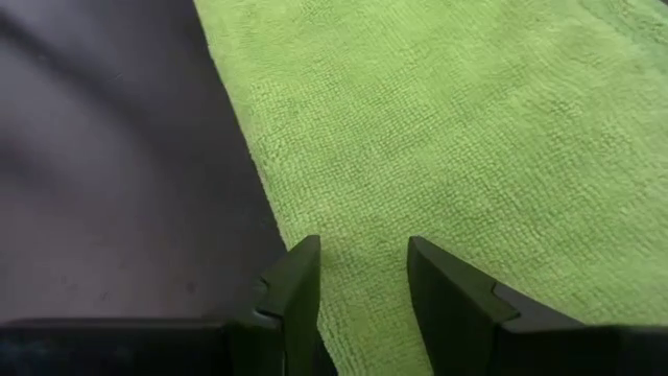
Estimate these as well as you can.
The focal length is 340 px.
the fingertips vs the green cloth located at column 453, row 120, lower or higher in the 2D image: lower
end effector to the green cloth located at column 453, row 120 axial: 2.8 centimeters
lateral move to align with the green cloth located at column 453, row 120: right: 3.3 centimeters
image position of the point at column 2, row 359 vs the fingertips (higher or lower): lower
